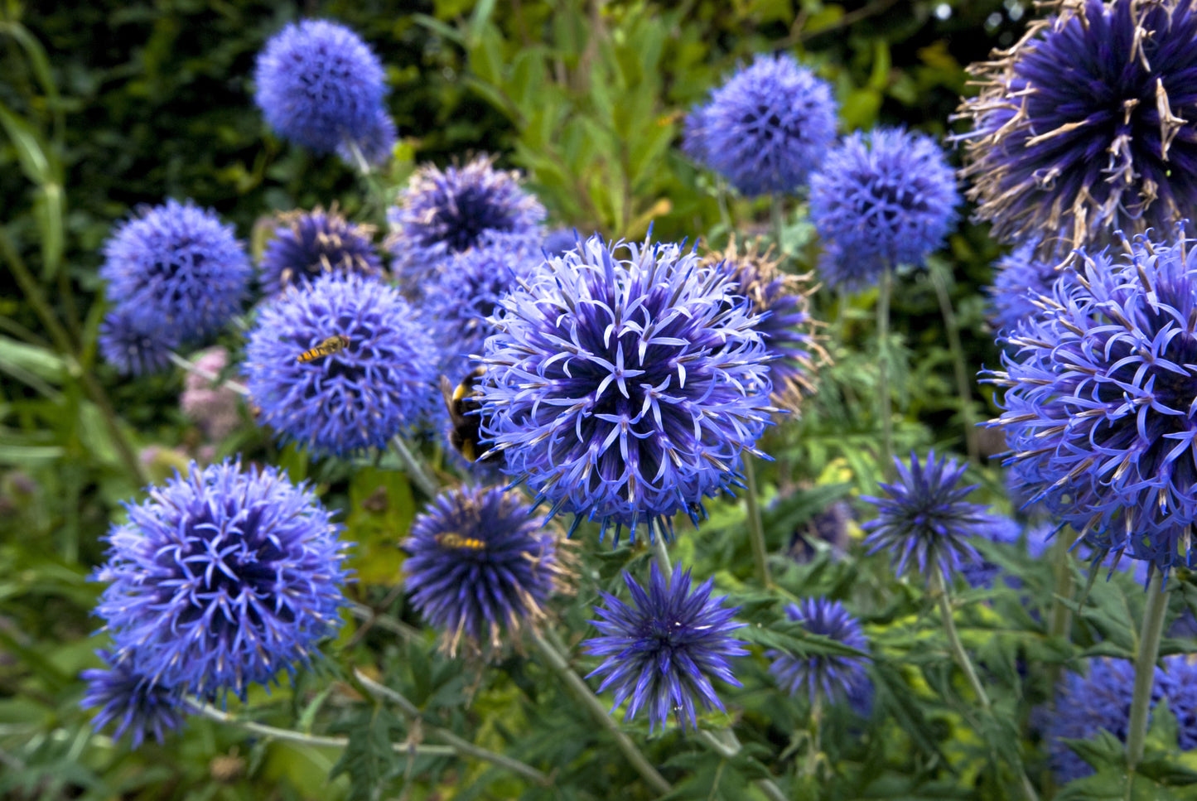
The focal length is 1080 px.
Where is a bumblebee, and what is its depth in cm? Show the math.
Location: (465, 416)
Edges: (462, 379), (472, 461)
Size in the image = sqrt((472 - 462)^2 + (461 - 379)^2) = 83 px
Physical size ≈ 1.5 cm
Distance = focal length * physical size / size in the image = 1080 * 1.5 / 83 = 19.5 cm
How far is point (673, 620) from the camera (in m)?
0.168
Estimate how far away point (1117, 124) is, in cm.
18.0
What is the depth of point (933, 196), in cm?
24.5
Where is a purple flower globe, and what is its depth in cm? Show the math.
Location: (625, 382)
Edges: (486, 341), (769, 422)
Size in the image = sqrt((769 - 486)^2 + (422 - 341)^2) = 294 px
Physical size ≈ 4.3 cm
Distance = focal length * physical size / size in the image = 1080 * 4.3 / 294 = 15.8 cm
